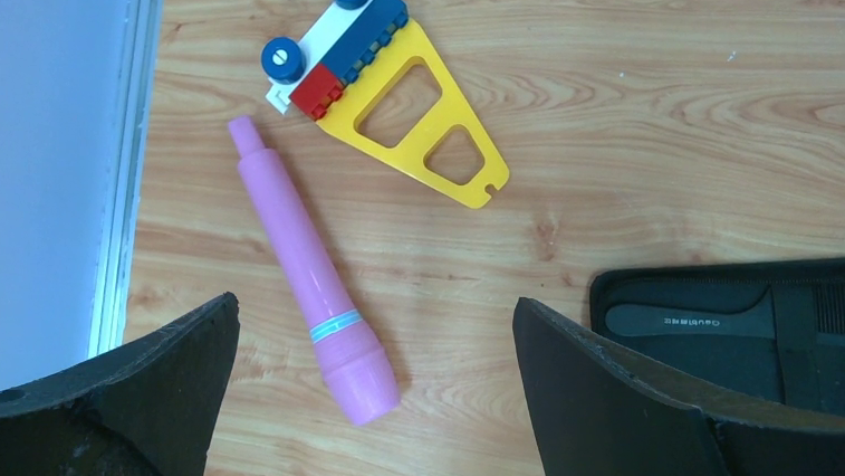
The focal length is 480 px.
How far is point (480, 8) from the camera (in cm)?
33.8
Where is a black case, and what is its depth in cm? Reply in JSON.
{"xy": [793, 286], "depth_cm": 27.9}
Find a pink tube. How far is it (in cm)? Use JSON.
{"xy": [306, 264], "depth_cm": 32.5}
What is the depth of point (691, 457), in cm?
6.7
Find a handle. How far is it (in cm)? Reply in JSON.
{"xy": [692, 320], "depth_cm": 29.1}
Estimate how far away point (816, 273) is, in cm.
27.7
